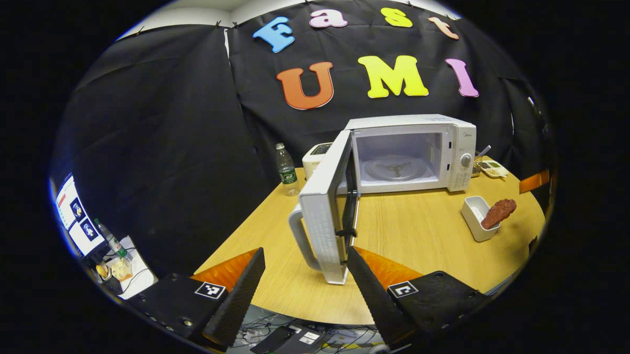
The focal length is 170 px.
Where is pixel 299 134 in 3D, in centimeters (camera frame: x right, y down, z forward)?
(-7.7, -24.7, 84.1)

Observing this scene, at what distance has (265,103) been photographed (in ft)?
2.580

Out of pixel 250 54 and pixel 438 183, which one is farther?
pixel 250 54

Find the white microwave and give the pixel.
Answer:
(457, 143)

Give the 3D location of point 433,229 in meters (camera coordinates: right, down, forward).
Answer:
(0.280, 0.139, 0.307)

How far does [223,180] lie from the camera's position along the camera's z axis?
2.474ft

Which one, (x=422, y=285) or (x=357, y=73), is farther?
(x=357, y=73)

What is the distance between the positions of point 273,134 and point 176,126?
1.695 feet

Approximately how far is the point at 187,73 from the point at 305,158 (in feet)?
2.582

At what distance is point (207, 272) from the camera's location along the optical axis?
83 millimetres

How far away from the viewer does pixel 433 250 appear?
0.255 metres

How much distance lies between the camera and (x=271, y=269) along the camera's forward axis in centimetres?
30.5

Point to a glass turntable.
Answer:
[395,169]

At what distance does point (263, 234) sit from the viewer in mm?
417

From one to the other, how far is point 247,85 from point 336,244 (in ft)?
3.108

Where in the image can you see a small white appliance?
[316,156]

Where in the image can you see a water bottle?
(287, 170)

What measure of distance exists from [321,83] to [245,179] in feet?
2.263

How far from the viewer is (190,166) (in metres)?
0.621

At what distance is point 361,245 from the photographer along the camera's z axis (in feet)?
1.099

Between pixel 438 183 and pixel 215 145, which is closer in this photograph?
pixel 438 183

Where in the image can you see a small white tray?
(474,211)
